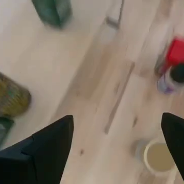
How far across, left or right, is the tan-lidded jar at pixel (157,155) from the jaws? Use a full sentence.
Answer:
In the left-right direction, the tan-lidded jar at pixel (157,155) is displaced from the claw by 8.2 cm right.
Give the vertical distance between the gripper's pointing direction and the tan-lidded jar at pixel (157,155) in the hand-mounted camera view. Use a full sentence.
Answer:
The gripper's vertical error to the tan-lidded jar at pixel (157,155), expressed in its own frame, is 13.7 cm down.
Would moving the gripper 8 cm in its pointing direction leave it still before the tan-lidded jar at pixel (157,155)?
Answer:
Yes
